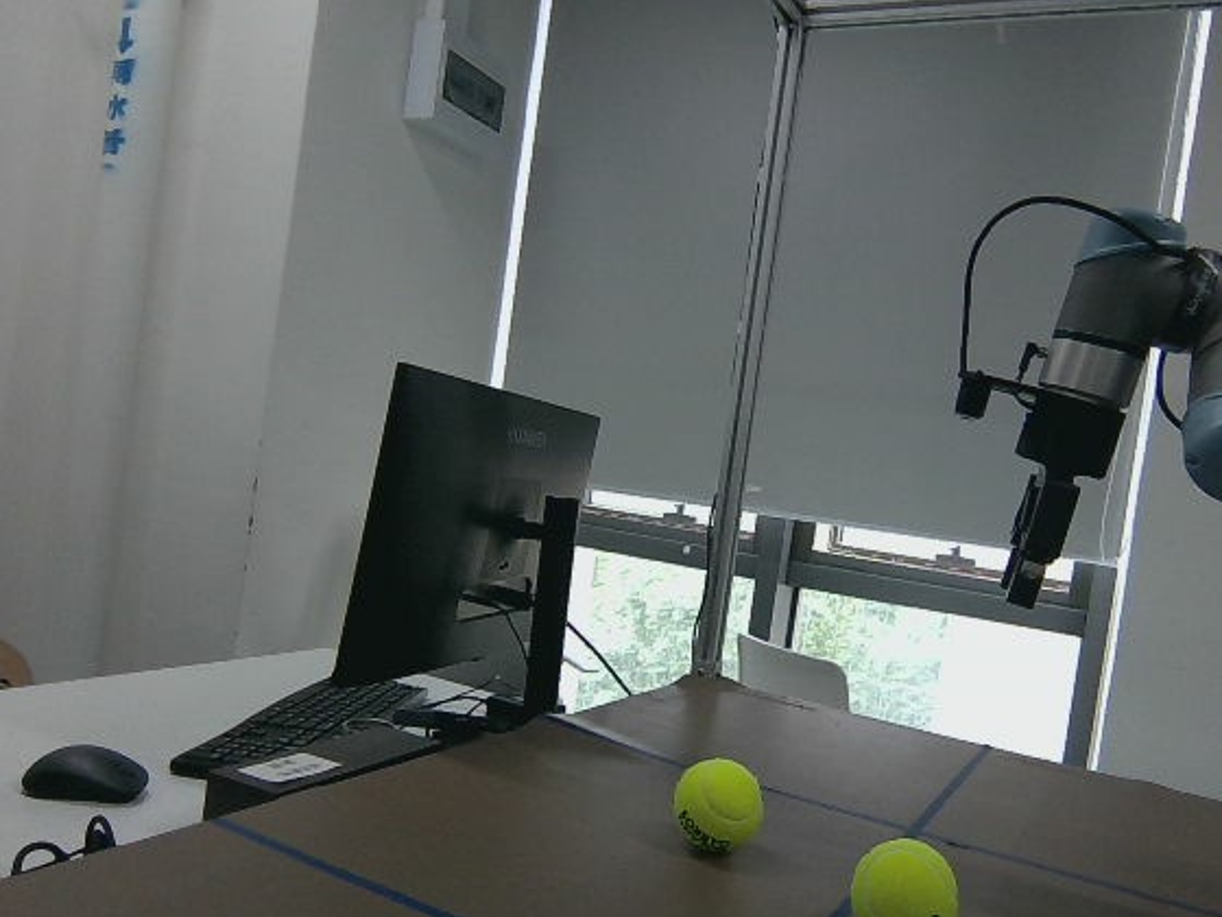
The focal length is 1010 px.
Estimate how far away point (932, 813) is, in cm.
94.6
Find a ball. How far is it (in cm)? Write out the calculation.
Pixel: (721, 811)
Endpoints: (698, 762), (739, 844)
Size in the image = √((739 − 698)² + (844 − 762)²) = 92 px
Actual size ≈ 6.7 cm
Distance = focal length × actual size / size in the image = 1010 × 6.7 / 92 = 73.6 cm
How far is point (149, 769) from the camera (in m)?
1.027
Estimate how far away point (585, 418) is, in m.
1.352
